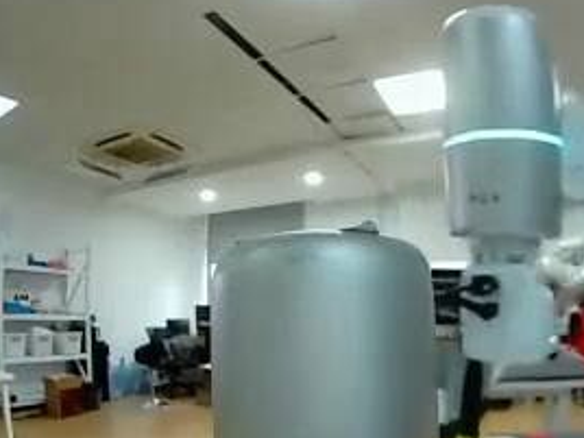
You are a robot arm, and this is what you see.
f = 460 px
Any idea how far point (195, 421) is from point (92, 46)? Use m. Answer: approximately 3.27 m
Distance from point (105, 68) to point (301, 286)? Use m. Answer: approximately 3.29 m
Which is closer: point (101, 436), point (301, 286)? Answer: point (301, 286)
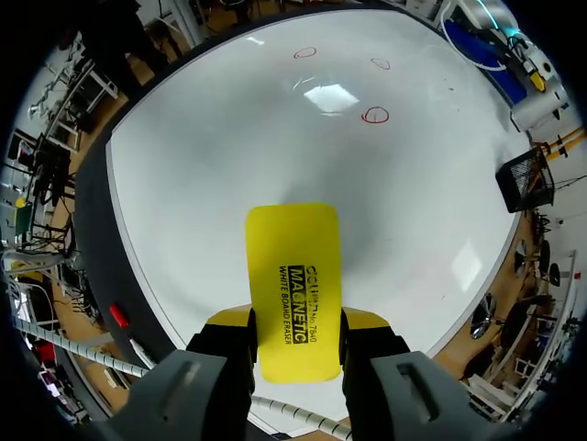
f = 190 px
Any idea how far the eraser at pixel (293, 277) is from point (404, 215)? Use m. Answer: approximately 0.14 m
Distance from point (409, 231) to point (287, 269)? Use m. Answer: approximately 0.14 m
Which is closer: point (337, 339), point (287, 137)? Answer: point (337, 339)
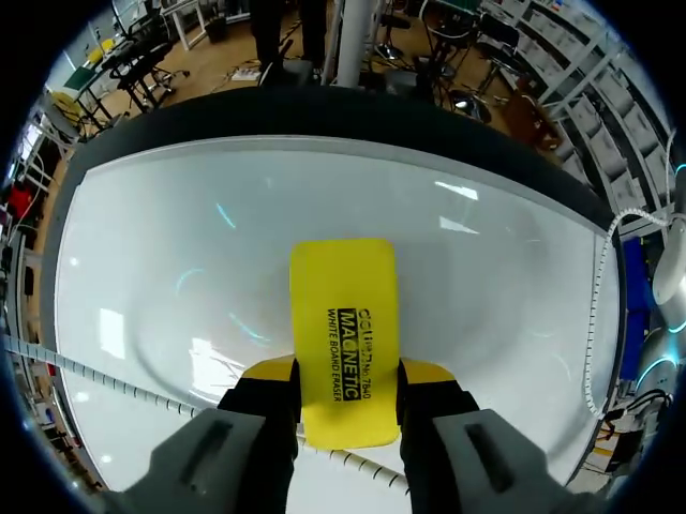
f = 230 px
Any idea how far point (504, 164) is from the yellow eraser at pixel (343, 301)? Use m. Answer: approximately 0.20 m
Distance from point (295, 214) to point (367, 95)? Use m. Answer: approximately 0.13 m
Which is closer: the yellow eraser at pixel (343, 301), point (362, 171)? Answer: the yellow eraser at pixel (343, 301)
